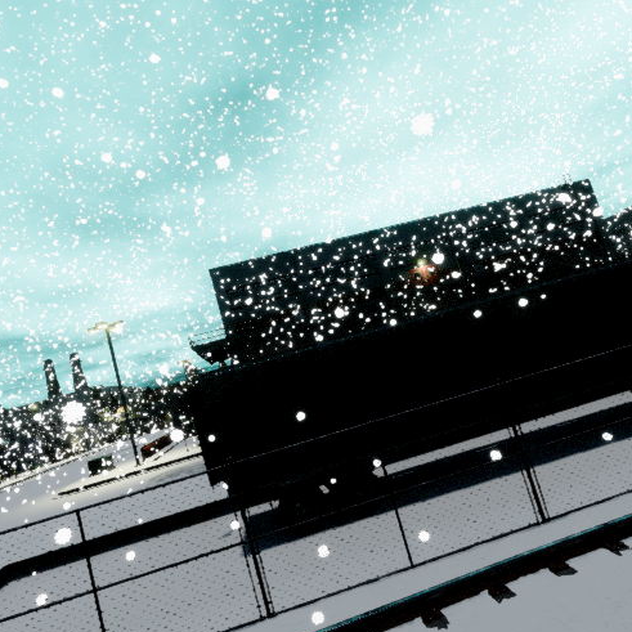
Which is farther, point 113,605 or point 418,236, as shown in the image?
point 418,236

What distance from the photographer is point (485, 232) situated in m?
44.3

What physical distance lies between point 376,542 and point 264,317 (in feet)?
105

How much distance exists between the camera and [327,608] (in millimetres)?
5029

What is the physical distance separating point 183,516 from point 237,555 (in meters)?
3.82

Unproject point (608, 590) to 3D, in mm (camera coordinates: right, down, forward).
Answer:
(2885, 2737, 4182)

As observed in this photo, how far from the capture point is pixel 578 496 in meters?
6.79

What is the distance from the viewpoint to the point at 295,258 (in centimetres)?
4014

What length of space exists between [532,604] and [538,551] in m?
0.71

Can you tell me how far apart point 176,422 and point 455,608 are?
1687 inches

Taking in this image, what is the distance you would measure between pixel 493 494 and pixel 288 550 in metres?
4.32

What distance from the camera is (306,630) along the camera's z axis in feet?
15.0

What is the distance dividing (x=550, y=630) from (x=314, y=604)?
9.12ft

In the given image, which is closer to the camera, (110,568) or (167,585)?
(167,585)

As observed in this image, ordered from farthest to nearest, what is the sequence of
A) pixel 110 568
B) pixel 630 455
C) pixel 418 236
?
1. pixel 418 236
2. pixel 110 568
3. pixel 630 455

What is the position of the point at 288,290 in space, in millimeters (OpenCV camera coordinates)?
(-2761, -2383, 39778)

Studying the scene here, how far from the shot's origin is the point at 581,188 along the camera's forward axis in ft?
154

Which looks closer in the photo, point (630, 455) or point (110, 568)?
point (630, 455)

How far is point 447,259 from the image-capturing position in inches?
1689

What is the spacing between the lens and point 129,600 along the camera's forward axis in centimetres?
754

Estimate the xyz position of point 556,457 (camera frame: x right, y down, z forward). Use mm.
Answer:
(5489, 3288, 9769)

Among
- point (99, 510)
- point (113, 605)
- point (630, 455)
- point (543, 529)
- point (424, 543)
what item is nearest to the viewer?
point (543, 529)

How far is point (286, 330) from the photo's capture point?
127 ft
